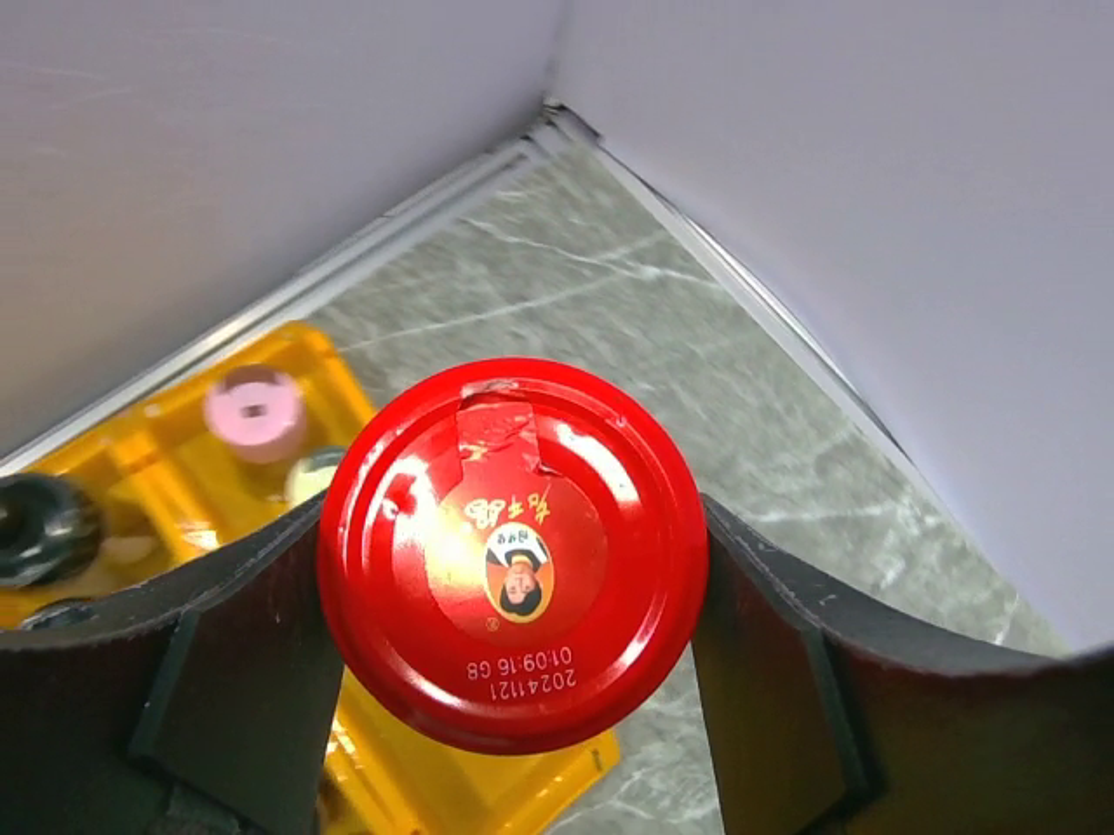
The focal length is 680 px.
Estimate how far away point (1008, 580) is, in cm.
55.0
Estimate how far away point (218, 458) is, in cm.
45.3
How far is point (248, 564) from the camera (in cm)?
9.6
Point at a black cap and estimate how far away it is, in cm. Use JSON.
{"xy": [35, 531], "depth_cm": 31.5}
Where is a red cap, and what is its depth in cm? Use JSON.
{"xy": [514, 548], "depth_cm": 10.9}
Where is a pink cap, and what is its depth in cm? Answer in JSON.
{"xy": [258, 409], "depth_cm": 36.3}
